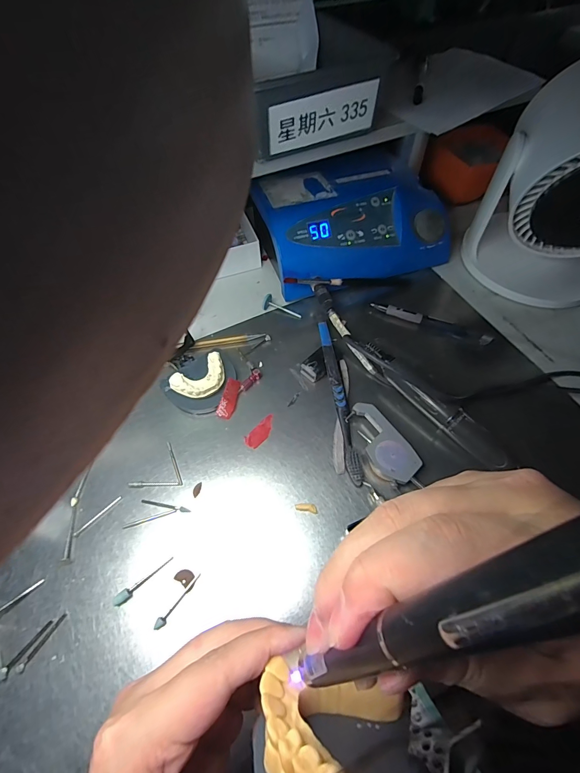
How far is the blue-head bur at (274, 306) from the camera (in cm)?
41.6
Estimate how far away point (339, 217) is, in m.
0.411
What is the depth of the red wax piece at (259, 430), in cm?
33.7
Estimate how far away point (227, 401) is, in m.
0.347
